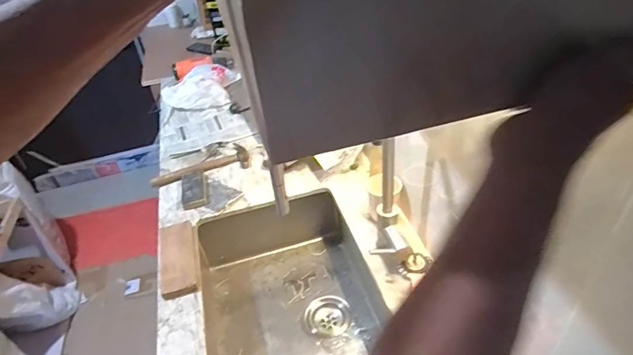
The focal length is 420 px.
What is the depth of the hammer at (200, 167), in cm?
135.8
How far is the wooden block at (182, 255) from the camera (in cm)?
104.7
